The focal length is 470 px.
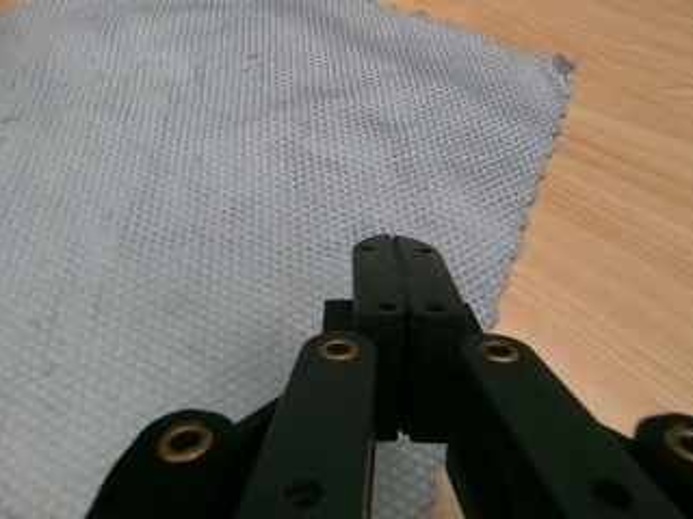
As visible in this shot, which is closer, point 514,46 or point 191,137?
point 191,137

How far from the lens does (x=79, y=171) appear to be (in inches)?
6.35

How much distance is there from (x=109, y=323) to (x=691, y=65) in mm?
260

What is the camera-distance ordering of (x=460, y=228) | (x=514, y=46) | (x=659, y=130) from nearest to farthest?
(x=460, y=228), (x=659, y=130), (x=514, y=46)

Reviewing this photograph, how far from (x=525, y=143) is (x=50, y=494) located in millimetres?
181

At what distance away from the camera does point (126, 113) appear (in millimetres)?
177

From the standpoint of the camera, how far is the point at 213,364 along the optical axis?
11.0 cm

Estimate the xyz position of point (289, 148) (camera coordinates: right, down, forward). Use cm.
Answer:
(-2.0, -4.0, 17.0)

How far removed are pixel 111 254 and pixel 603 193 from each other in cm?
16.6

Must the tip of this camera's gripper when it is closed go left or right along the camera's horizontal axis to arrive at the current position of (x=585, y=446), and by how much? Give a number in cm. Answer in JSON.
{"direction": "right", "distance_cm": 1.7}

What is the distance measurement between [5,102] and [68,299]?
0.097 metres

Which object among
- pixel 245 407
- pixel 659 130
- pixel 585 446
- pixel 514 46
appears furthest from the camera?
pixel 514 46

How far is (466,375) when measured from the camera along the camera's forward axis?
0.225 feet

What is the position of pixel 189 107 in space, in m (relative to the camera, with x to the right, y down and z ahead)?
(-0.060, -0.059, 0.181)

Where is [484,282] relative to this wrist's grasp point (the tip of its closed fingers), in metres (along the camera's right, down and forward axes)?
(0.031, 0.000, 0.030)

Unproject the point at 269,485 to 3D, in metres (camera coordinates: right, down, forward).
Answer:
(-0.008, 0.023, 0.048)

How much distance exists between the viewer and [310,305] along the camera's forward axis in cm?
12.5

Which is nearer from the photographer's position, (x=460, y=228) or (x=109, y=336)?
(x=109, y=336)

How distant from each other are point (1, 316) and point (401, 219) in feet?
0.394

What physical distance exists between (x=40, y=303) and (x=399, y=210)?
0.364 feet

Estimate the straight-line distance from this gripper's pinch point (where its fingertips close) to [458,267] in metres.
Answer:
0.039

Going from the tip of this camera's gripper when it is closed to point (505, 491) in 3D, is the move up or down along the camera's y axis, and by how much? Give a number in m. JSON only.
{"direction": "down", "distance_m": 0.023}

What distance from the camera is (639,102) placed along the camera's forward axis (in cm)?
19.5

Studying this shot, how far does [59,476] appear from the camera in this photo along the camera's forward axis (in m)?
0.110

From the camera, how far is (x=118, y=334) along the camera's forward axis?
0.114 m

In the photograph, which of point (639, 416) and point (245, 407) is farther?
point (639, 416)

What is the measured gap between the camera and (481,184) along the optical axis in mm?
164
